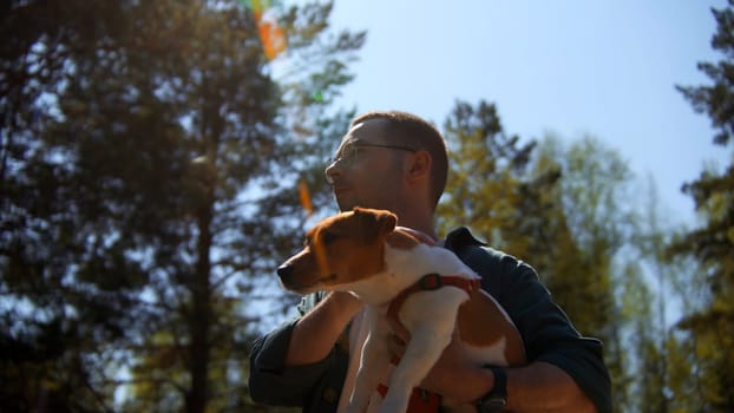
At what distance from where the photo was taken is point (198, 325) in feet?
57.8

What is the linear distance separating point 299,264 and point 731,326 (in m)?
19.8

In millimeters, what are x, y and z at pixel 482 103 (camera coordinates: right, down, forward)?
(4421, -3967, 28797)

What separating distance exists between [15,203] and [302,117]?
7440 millimetres

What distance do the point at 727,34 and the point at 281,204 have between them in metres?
11.8

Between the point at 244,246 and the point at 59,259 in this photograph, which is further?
the point at 244,246

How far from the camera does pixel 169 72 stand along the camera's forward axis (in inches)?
689

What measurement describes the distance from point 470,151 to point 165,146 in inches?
316

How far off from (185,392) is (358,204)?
53.1 ft

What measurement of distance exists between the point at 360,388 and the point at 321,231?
0.56m

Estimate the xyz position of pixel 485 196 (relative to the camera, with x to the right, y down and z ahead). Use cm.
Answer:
(307, -26, 1941)

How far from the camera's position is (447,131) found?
2119cm

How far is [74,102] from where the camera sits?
16.1m

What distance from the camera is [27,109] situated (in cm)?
1616

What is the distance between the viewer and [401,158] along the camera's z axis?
344cm

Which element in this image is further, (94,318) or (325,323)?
(94,318)

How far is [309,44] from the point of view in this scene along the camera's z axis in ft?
71.2

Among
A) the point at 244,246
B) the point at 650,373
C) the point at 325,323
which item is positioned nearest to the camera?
the point at 325,323

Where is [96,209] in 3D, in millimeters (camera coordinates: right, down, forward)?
(-5711, 62, 15805)

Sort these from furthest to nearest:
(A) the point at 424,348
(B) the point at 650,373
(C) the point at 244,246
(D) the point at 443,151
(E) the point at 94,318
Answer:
1. (B) the point at 650,373
2. (C) the point at 244,246
3. (E) the point at 94,318
4. (D) the point at 443,151
5. (A) the point at 424,348

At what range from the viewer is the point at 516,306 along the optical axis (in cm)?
294

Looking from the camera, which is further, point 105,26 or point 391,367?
point 105,26

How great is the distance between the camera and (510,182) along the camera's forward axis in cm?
2098
